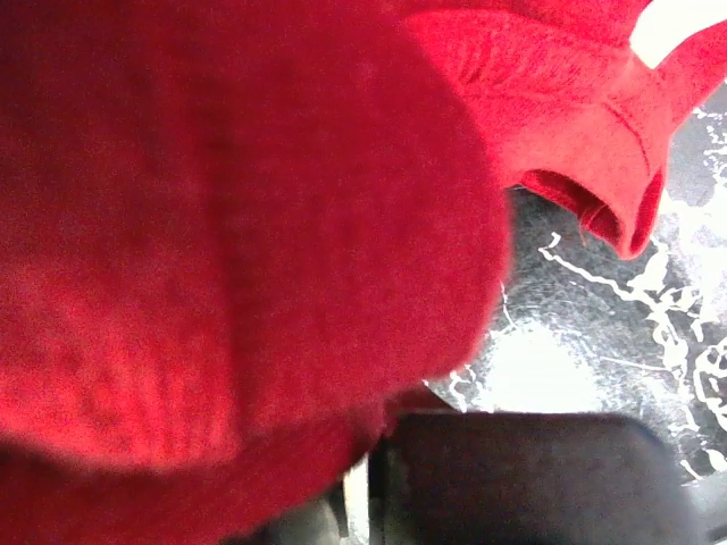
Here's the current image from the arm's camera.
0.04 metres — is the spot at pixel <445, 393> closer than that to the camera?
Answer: Nope
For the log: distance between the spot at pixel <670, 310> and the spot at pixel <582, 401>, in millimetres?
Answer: About 54 millimetres
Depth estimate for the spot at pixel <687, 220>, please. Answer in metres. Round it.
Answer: About 0.18 metres
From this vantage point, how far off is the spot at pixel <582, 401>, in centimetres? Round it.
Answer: About 20 centimetres
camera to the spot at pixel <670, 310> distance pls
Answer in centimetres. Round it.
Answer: About 19 centimetres
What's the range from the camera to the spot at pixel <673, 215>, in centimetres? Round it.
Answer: About 19 centimetres
